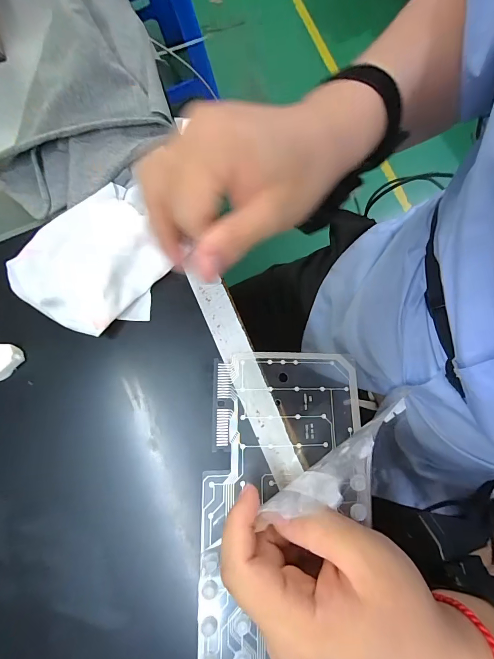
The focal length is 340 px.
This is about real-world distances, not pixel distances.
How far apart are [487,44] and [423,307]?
0.20m

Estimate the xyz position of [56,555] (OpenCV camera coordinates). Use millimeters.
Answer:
(-120, 146, 229)

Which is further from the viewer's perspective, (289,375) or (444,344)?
(444,344)

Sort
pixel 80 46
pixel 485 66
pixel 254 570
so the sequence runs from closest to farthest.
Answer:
pixel 254 570 → pixel 485 66 → pixel 80 46

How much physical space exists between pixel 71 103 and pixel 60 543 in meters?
0.31

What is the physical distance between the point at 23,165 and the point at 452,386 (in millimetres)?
395

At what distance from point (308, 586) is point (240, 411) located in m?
0.10

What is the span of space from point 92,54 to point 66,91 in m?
0.04

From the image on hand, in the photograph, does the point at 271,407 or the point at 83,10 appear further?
the point at 83,10

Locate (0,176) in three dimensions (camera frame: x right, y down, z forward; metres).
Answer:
(-0.184, -0.116, 0.274)

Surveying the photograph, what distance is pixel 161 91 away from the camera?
28.6 cm

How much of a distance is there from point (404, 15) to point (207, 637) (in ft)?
1.51

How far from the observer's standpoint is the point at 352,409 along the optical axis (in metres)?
0.24

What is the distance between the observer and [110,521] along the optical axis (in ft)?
0.78

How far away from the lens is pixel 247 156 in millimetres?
167

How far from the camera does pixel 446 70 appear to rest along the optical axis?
241 mm

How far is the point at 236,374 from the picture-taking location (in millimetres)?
240

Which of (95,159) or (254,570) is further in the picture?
(95,159)

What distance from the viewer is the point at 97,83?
0.27 m

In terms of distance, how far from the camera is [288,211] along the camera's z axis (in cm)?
18.8

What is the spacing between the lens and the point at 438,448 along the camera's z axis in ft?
1.09

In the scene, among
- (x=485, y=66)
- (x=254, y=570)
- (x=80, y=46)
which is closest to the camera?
(x=254, y=570)

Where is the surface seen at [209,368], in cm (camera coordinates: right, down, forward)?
(-2.4, 2.7, 24.3)
